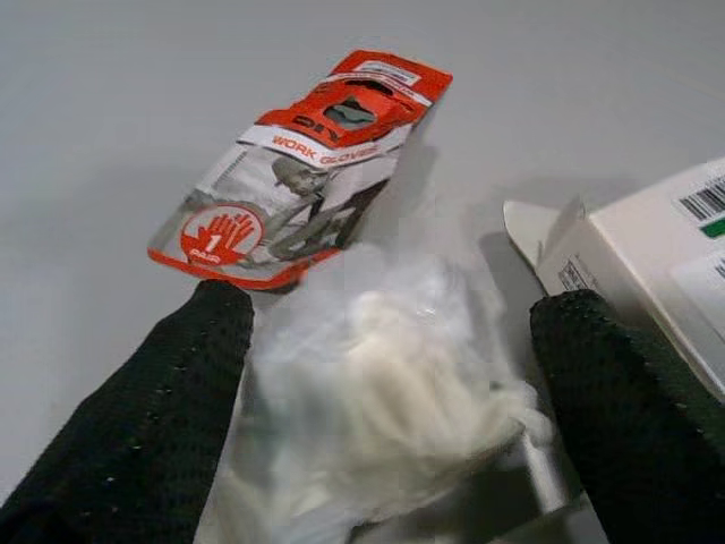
[request] What's the z-distance of pixel x=610, y=247 from the camera? A rough figure will do.
[reply] Approximately 3 inches
[request] What is the true 3D distance from pixel x=333, y=405 to pixel x=610, y=247? A rough figure will do.
[reply] Approximately 2 inches
[request] Tell me the distance from the viewpoint to pixel x=421, y=500. A rough figure will do.
[reply] Approximately 3 inches
[request] How far away does pixel x=526, y=464 sit from the point where this was shot? A rough figure will do.
[reply] Approximately 4 inches
[request] Depth estimate for pixel x=455, y=341, please. A rough figure will do.
[reply] Approximately 3 inches
[request] distance from camera to pixel x=227, y=409? A rough figure will do.
[reply] Approximately 3 inches
